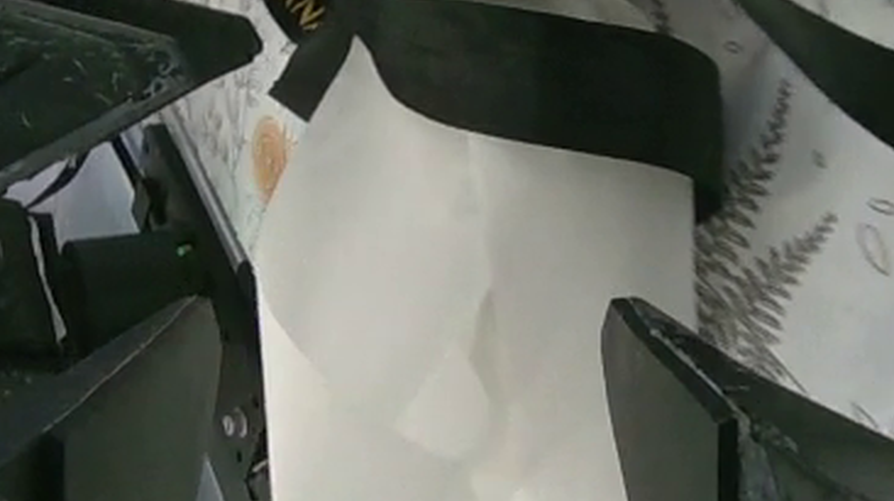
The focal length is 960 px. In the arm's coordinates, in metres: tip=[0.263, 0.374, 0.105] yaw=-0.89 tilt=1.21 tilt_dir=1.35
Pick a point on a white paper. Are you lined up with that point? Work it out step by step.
White paper: at (440, 267)
Going straight down, the gripper lands at: (782, 281)
Gap right in the image ≈ -0.025 m
Gap up in the image ≈ 0.005 m
Image right, in the arm's axes = (cos(yaw), sin(yaw)) = (cos(-0.89), sin(-0.89)) = (0.629, -0.777)
Image up, in the arm's axes = (-sin(yaw), cos(yaw)) = (0.777, 0.629)
Move = gap right × image right + gap up × image up = -0.025 × (0.629, -0.777) + 0.005 × (0.777, 0.629) = (-0.012, 0.023) m
Goal = tip + move = (0.263, 0.374) + (-0.012, 0.023) = (0.251, 0.397) m
Distance to move = √((-0.012)² + 0.023²) = 0.026 m
Lined up (within 0.02 m)? 0.026 ≥ 0.02, so no
